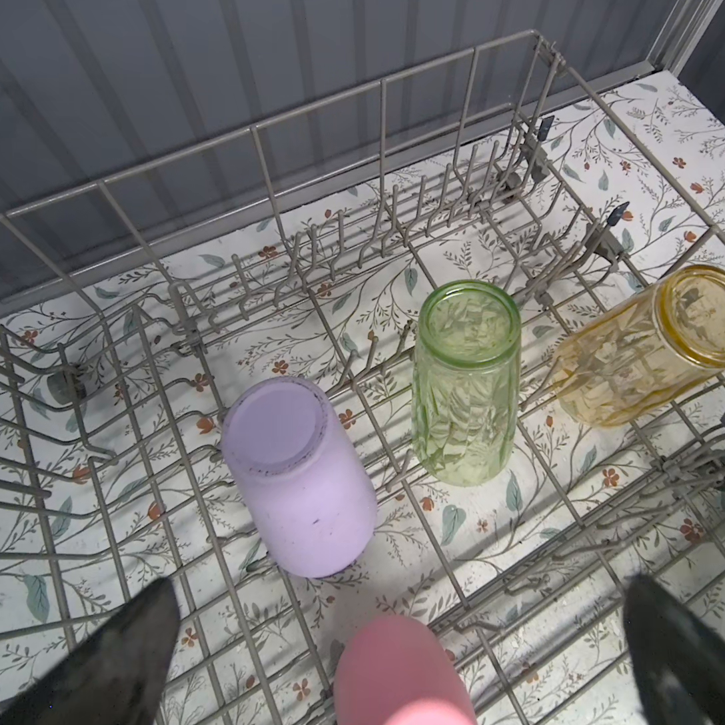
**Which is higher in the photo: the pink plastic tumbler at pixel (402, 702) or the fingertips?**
the fingertips

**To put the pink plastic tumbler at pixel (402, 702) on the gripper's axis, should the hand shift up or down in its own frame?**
down

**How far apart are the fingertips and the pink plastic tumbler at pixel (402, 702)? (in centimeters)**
16.6

